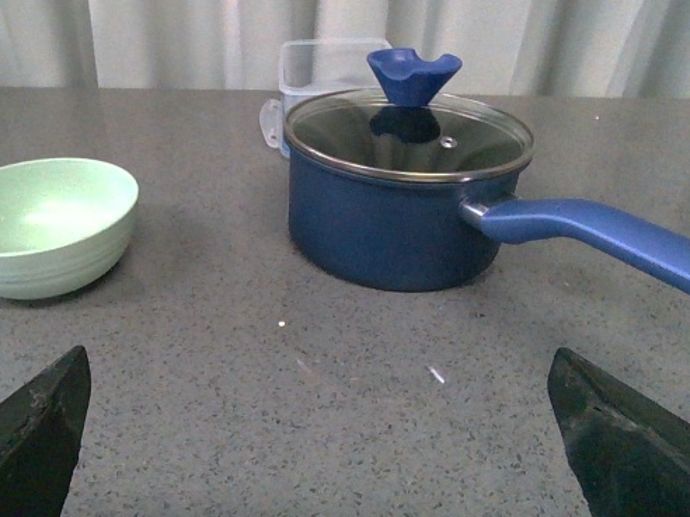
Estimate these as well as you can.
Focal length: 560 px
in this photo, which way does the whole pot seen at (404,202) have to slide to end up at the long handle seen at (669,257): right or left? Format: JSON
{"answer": "right"}
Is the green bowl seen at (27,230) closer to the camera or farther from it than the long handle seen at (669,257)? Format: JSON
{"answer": "farther"}
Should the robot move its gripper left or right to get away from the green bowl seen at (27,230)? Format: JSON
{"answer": "right"}
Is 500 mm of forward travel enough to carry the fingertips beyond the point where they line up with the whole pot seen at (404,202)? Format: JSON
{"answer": true}
